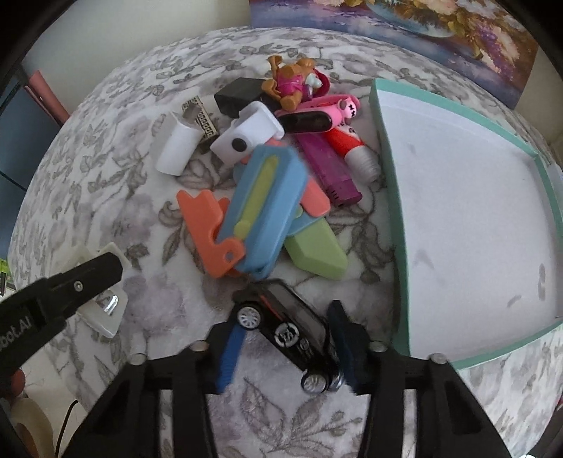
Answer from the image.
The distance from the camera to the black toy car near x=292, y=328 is 9.5 cm.
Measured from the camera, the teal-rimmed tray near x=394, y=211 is 12.1 cm away.
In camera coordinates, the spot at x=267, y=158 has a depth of 11.2 cm.
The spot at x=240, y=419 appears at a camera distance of 10.8 cm.
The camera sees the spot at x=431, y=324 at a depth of 11.4 cm.
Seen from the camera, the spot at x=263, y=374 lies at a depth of 11.6 cm.
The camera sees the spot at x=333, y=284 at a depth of 13.0 cm.
